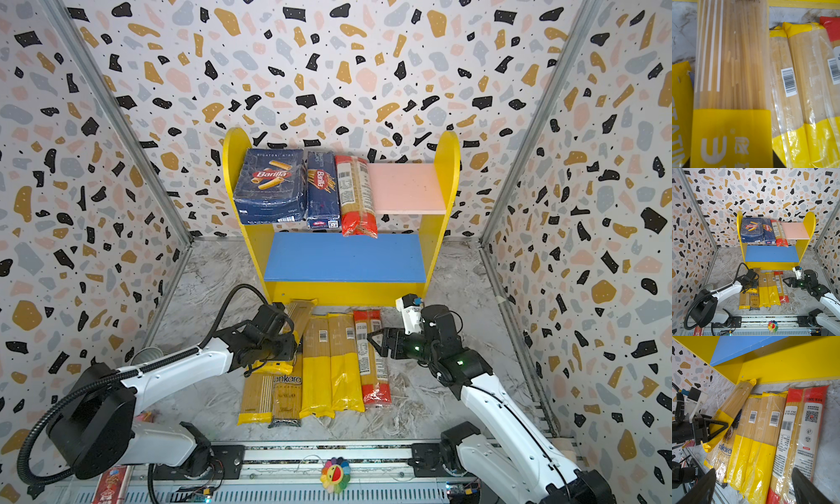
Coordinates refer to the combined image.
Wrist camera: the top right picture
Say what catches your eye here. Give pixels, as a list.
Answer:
- yellow-ended bag (730, 58)

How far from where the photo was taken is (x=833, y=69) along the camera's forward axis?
0.18 m

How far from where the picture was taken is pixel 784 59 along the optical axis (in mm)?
155

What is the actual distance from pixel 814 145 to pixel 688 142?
186mm

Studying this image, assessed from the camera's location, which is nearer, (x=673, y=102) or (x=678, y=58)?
(x=673, y=102)

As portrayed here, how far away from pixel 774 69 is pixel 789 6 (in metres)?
0.12

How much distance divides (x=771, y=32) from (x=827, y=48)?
94 mm

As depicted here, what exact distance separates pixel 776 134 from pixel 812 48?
0.13m

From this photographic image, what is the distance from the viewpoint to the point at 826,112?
17.3 cm

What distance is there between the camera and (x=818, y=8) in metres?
0.22

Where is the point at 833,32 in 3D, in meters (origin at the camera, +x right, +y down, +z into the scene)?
(0.126, -0.081, 0.198)

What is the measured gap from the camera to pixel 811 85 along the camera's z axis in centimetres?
16.6

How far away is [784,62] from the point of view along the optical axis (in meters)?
0.15

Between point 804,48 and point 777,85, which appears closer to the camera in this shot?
point 777,85

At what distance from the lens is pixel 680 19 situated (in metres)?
0.12

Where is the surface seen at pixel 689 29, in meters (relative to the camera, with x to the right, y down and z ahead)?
(-0.096, -0.075, 0.123)

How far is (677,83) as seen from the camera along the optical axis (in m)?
0.09
